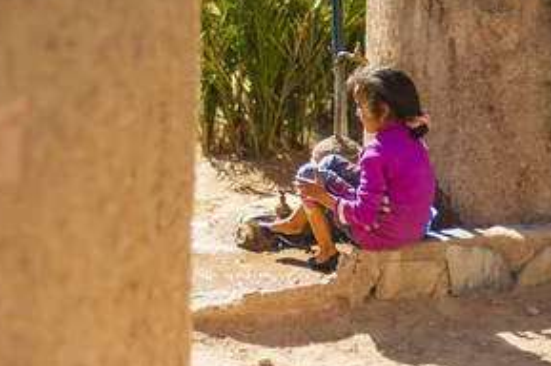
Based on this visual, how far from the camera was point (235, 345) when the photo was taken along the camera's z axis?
3896mm

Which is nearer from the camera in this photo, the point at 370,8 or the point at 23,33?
the point at 23,33

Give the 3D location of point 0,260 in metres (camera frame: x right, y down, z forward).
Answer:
(-0.26, 0.07, 1.25)

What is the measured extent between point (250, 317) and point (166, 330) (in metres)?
2.58

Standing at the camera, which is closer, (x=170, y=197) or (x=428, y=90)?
(x=170, y=197)

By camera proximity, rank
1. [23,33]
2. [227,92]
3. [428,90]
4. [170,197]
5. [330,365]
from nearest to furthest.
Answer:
[23,33] < [170,197] < [330,365] < [428,90] < [227,92]

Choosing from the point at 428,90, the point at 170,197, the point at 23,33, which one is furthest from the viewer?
the point at 428,90

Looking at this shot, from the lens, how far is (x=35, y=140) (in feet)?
4.12

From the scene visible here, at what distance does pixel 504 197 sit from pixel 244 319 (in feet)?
3.27

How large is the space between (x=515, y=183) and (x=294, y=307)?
87 centimetres

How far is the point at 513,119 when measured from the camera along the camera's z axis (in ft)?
14.3

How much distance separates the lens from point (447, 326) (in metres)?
4.12

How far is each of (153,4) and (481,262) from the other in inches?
120

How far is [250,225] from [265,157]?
1.70 metres

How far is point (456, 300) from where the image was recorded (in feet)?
14.0

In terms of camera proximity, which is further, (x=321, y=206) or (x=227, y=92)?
(x=227, y=92)

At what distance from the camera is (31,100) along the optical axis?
1.24 m

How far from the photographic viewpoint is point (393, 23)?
14.9 ft

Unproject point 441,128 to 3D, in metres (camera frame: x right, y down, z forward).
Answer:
(0.55, -0.18, 4.49)

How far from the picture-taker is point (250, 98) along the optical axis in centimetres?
623

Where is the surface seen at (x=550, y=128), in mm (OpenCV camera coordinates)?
(885, -176, 4351)

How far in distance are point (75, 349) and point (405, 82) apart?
2.82 meters

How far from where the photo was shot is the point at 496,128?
4.39 meters
